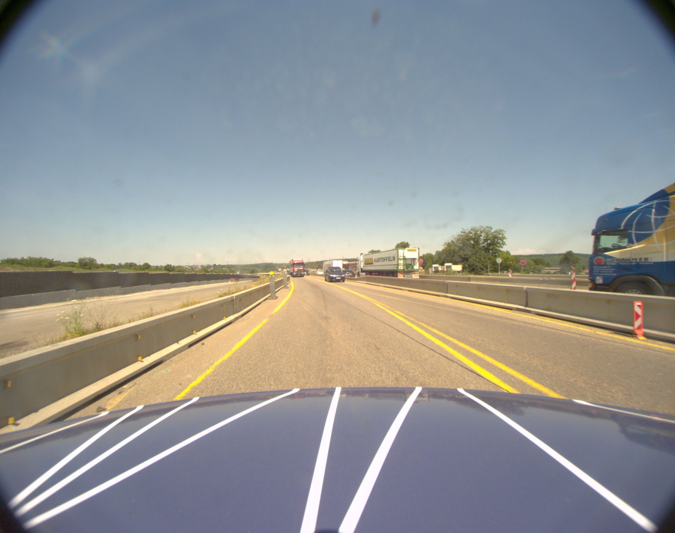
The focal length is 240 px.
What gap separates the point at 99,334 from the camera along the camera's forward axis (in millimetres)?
6196

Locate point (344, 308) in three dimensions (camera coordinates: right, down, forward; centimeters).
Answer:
(23, 157, 954)

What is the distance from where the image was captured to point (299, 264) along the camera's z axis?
53003 mm

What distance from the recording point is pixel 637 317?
4.53m

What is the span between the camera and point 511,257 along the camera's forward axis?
6783 centimetres

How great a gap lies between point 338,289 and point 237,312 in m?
10.4

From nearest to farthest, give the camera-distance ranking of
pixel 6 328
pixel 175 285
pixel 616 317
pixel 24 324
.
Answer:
pixel 616 317 → pixel 6 328 → pixel 24 324 → pixel 175 285

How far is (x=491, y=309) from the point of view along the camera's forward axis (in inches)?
337

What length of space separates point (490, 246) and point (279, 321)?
76.0 meters

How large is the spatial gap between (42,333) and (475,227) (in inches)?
3292

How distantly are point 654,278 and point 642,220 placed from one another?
6.23 ft

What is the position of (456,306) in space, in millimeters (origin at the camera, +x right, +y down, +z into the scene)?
(4531, 1459, 9144)

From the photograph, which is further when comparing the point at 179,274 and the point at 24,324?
the point at 179,274

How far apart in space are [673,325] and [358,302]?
853 centimetres

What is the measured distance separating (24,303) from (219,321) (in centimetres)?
4318

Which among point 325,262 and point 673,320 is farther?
point 325,262

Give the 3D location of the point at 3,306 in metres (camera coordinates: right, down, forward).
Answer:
(-39.12, 4.35, 27.64)

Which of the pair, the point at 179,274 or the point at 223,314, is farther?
the point at 179,274

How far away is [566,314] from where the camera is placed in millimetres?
5975

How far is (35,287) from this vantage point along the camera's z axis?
3150 cm

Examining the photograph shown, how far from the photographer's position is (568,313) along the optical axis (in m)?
5.91

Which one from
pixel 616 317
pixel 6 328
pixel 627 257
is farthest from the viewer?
pixel 6 328

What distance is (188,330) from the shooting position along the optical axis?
511 cm
